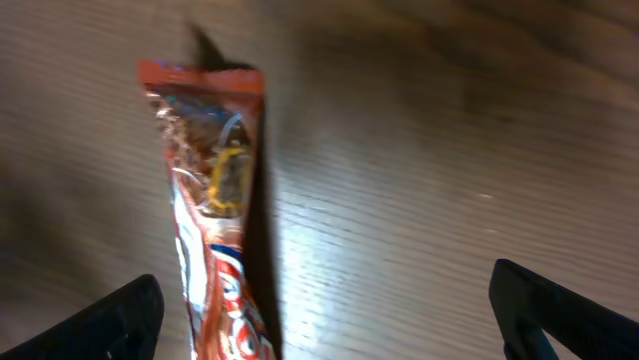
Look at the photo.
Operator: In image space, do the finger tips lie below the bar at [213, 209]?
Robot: yes
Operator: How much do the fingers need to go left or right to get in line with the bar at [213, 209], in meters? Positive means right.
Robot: -0.042
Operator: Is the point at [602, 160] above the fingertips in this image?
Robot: yes
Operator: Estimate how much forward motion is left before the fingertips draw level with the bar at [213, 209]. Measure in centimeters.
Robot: 4.2
